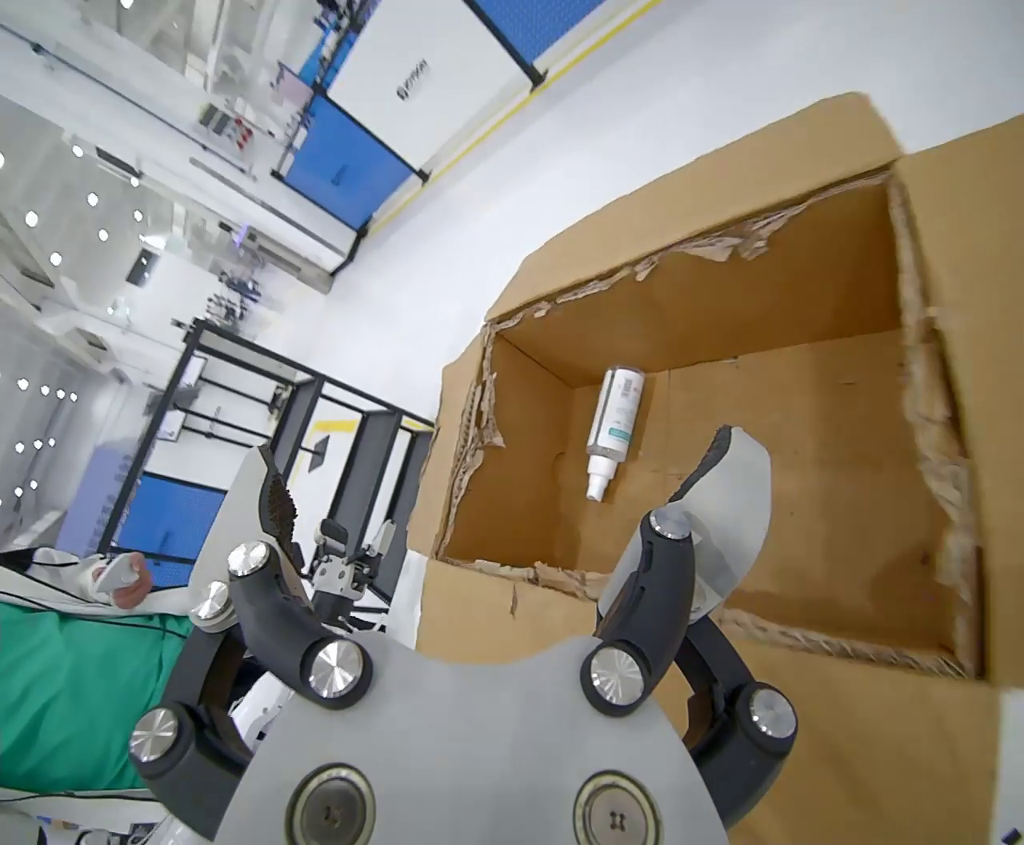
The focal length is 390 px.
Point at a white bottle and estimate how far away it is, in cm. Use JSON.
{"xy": [610, 438], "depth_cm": 37.5}
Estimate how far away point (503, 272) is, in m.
2.006
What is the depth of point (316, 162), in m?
3.777
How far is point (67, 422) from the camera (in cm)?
435.0
